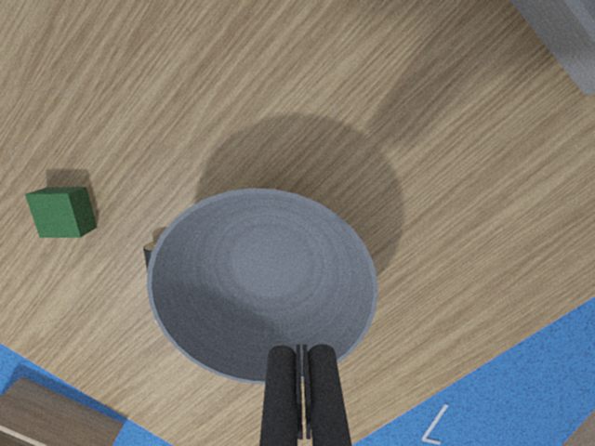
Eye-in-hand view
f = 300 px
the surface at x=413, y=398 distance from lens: 287 mm
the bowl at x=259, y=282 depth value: 238 mm
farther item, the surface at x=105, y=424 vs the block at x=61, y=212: the surface at x=105, y=424
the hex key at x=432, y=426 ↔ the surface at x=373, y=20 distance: 353 mm
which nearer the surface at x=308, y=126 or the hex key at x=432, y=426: the surface at x=308, y=126
